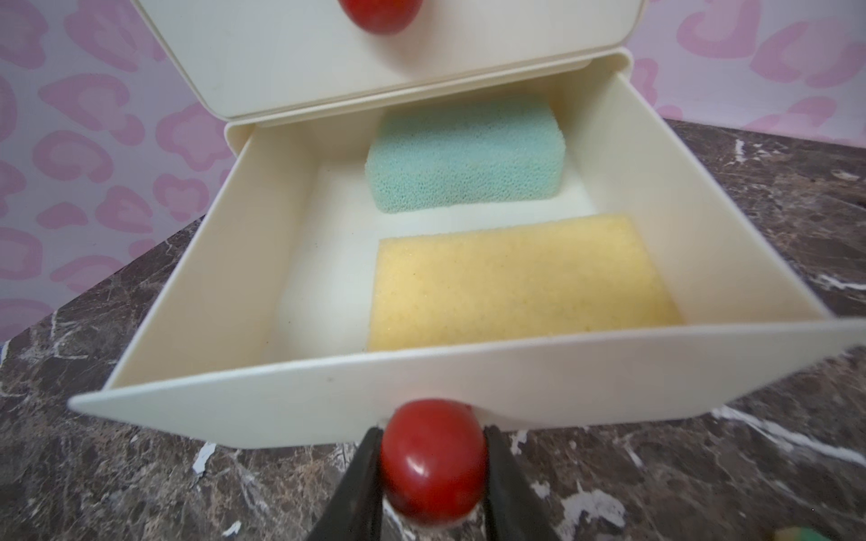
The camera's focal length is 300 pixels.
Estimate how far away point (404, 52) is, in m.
0.125
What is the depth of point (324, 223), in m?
0.202
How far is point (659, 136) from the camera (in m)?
0.121
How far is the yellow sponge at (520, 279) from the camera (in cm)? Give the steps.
True size ≈ 12.3 cm
Edges: (374, 293), (654, 268)
Size in the image = sqrt((654 - 374)^2 + (293 - 268)^2) = 281 px
Depth = focal length * true size / size in the image = 300 * 12.3 / 281 = 13.1 cm
